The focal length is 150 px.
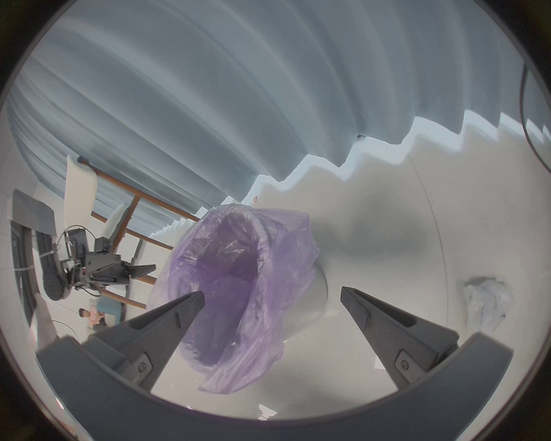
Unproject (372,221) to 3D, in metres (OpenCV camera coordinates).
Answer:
(0.219, 0.002, 0.299)

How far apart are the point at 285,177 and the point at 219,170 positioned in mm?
241

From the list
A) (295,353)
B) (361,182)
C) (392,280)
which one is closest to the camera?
(392,280)

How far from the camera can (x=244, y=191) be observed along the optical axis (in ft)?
1.971

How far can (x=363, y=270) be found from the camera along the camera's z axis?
10.83 inches

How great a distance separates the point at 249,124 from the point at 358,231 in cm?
38.4

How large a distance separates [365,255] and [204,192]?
0.671 m

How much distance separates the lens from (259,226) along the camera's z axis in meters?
0.155

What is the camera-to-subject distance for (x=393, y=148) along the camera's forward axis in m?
0.314

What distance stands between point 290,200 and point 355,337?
0.399 metres

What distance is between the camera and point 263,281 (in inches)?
4.83

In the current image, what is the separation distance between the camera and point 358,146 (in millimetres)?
398

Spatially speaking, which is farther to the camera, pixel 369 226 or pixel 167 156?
pixel 167 156

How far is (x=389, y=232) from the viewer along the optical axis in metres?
0.266

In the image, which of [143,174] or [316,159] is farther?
[143,174]

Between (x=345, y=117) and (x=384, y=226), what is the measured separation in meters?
0.270

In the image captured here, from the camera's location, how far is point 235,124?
1.122 ft

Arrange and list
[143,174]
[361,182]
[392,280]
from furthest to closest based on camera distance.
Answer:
[143,174], [361,182], [392,280]

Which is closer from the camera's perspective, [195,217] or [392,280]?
[392,280]

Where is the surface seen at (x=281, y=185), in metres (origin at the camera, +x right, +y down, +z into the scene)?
(0.024, -0.125, 0.529)

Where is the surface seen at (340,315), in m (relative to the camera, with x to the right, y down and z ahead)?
(0.137, 0.197, 0.264)

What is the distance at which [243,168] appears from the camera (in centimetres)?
56.2

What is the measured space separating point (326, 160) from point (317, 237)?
0.252 metres
